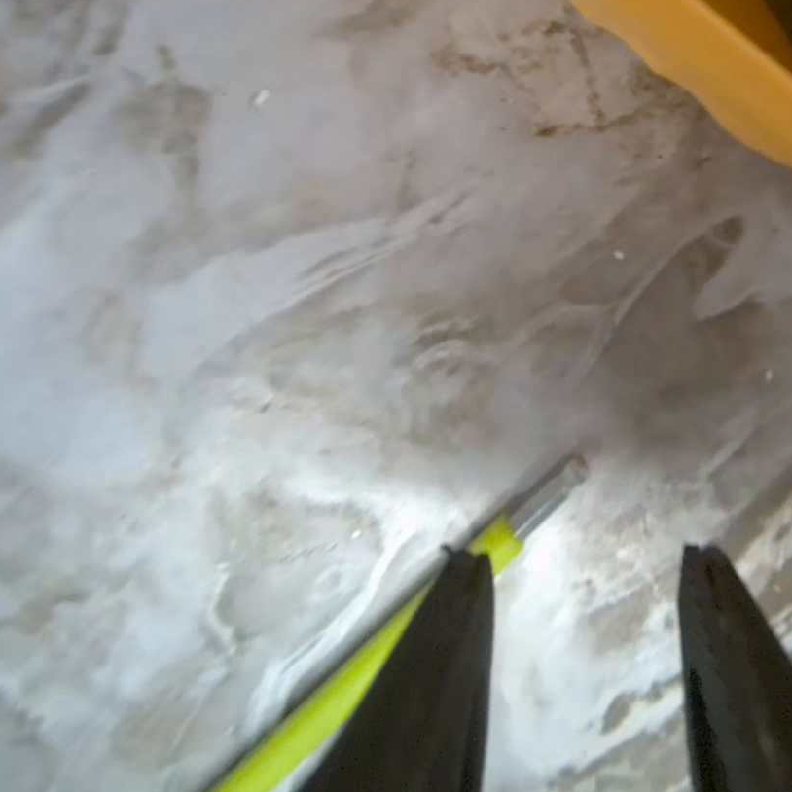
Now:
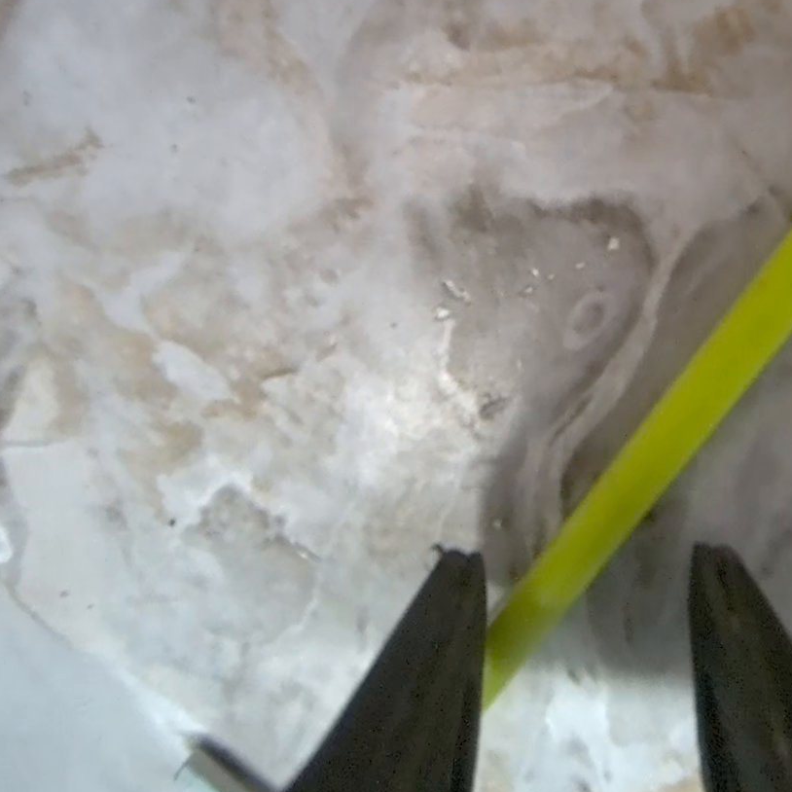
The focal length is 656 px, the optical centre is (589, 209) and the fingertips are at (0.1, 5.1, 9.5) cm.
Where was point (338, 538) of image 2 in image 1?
[89, 740]
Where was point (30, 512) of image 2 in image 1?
out of view
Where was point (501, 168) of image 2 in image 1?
[288, 473]
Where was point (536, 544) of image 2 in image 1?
[256, 745]
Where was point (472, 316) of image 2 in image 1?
[244, 571]
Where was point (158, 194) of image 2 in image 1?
out of view
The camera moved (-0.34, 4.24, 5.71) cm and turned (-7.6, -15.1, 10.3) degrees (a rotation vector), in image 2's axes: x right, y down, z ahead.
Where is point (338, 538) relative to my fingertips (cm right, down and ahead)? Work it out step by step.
In image 1: (89, 740)
Lens distortion: small, but non-square pixels can throw off triangulation
Depth: about 10.5 cm
Right of the camera: about -4.0 cm
Down from the camera: about 4.9 cm
From the fingertips = (right, down, depth) - fingertips = (-4.0, 4.9, 10.5) - (0.1, 5.1, 9.5) = (-4.1, -0.2, 1.0) cm
Is that point where the fingertips would close? maybe
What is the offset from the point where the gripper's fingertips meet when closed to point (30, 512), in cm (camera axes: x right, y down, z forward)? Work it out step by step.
In image 1: out of view, so can't triangulate
Depth: about 11.3 cm
Right of the camera: about -9.7 cm
Down from the camera: about 4.9 cm
From the fingertips = (right, down, depth) - fingertips = (-9.7, 4.9, 11.3) - (0.1, 5.1, 9.5) = (-9.8, -0.2, 1.8) cm
Is that point where the fingertips would close? no
